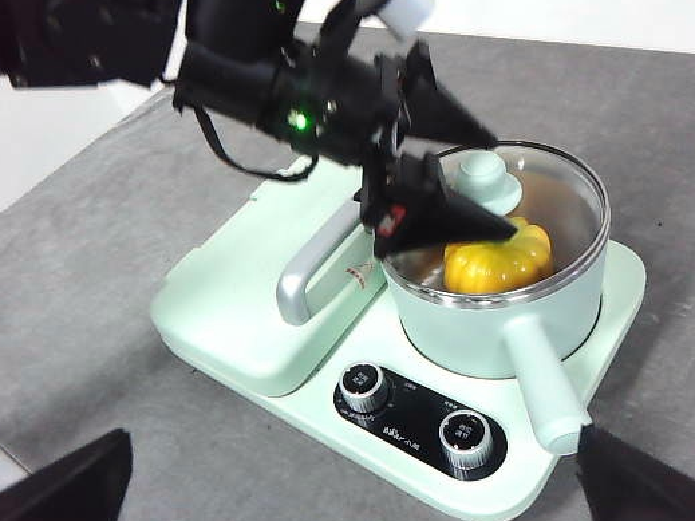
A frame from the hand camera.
[INFO] sideways move to the yellow-orange pumpkin (millimetres; use signs: + is right): +103
[INFO] side offset from the fingertips to the steamer (millimetres; positive means right): +89
[INFO] end effector approach offset of the steamer (millimetres): 254
[INFO] TCP to the yellow-orange pumpkin along tool axis (millimetres): 312
